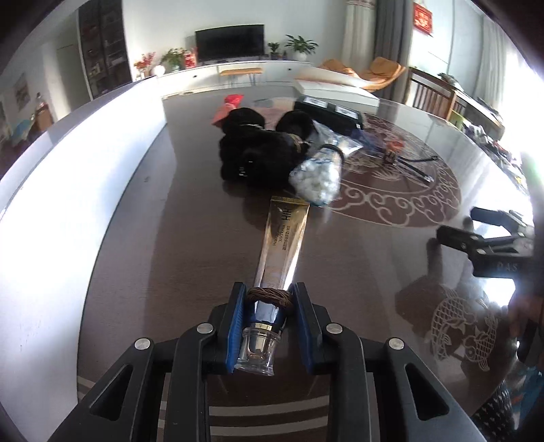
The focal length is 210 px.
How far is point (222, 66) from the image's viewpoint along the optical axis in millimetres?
1956

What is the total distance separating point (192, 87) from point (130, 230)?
9.547ft

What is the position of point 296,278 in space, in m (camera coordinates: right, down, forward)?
(0.020, 0.028, 0.138)

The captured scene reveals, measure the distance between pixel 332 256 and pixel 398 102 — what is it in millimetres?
2730

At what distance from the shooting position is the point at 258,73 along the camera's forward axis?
1870 mm

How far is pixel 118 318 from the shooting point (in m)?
0.115

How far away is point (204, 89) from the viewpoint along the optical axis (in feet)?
7.159

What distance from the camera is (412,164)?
0.780ft

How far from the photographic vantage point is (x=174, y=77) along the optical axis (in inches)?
77.65

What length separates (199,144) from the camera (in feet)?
0.831

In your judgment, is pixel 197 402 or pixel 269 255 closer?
pixel 197 402

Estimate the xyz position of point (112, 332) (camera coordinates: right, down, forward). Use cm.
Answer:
(-11.0, 6.8, 10.8)

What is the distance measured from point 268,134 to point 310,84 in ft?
1.304

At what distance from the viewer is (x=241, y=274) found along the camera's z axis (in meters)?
0.139

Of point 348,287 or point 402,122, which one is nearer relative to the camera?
point 348,287

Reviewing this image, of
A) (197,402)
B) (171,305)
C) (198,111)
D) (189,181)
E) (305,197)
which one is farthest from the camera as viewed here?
(198,111)

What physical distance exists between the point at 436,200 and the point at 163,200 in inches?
12.16

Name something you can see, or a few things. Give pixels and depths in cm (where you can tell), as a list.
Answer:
- cord ring (270,296)
- gold plastic cream tube (284,245): 13.5 cm
- cotton swab bag (318,177): 15.0 cm
- dark glass table (170,238)
